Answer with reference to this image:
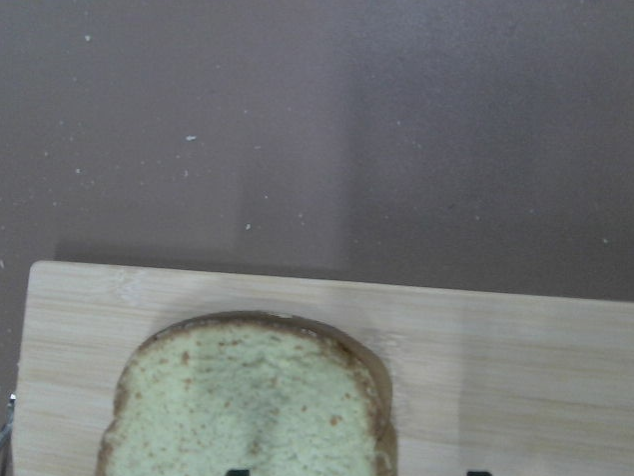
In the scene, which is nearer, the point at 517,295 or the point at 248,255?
the point at 517,295

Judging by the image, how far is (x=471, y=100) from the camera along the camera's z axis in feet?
0.613

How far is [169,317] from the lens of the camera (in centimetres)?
19.1

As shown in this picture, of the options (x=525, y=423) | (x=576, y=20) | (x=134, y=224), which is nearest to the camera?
(x=525, y=423)

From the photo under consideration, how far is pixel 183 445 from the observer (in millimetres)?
165

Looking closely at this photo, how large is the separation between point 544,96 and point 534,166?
2.8 cm

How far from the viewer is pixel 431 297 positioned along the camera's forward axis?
169 millimetres

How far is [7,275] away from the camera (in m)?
0.231

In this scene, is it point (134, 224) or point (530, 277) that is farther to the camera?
point (134, 224)

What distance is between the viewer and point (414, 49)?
19.4cm

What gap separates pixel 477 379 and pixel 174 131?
0.168 meters

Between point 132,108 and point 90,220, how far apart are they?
5.8cm

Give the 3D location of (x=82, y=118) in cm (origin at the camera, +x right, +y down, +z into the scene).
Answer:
(-11.7, -5.9, 23.0)

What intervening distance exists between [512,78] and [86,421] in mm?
225

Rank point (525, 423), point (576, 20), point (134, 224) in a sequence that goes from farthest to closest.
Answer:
1. point (134, 224)
2. point (576, 20)
3. point (525, 423)

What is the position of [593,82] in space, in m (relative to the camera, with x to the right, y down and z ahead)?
(0.106, -0.060, 0.177)

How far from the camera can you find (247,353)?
0.164m

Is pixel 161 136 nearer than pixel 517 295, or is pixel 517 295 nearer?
pixel 517 295

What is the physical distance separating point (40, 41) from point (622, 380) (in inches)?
11.85

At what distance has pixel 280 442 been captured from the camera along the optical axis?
0.159 meters

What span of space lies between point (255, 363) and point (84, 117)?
0.509 feet

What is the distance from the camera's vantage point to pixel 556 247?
0.570ft

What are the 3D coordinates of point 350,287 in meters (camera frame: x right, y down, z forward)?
(0.013, 0.019, 0.176)
